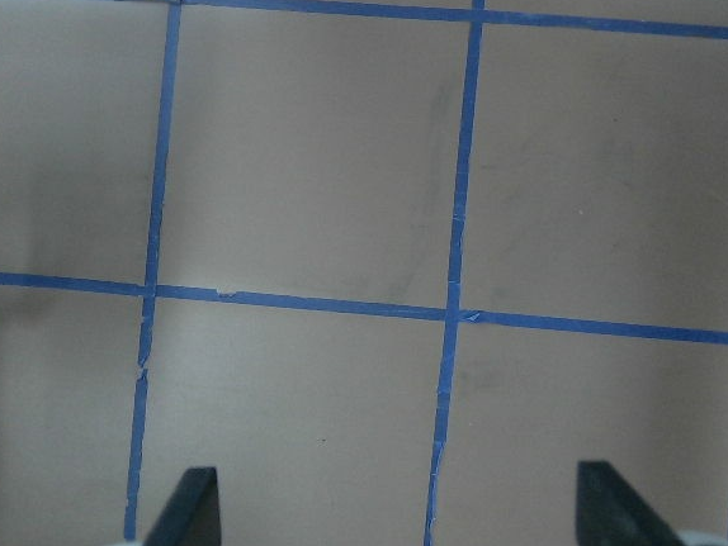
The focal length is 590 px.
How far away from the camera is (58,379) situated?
47.5cm

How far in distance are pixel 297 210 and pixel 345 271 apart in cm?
6.2

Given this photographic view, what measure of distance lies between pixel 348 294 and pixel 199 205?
13.9cm

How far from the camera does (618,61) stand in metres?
0.464

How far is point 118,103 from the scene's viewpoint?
47.0cm

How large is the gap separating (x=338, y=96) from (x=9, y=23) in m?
0.277

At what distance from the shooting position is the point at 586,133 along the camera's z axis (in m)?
0.465

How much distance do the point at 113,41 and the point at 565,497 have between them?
1.687 feet

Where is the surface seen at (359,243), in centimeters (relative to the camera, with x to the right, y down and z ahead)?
(-0.4, -2.3, 47.0)

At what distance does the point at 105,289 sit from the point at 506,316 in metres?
0.323

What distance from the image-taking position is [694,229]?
466 millimetres

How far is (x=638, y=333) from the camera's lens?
1.536ft

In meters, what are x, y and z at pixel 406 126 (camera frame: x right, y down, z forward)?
(0.034, -0.117, 0.468)

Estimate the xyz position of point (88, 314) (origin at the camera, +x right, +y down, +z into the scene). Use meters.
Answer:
(-0.224, 0.034, 0.474)

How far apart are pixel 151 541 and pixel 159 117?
0.419 meters

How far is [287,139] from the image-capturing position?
0.469 meters

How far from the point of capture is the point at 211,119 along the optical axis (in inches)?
18.50

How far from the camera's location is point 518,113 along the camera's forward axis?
46.6 centimetres
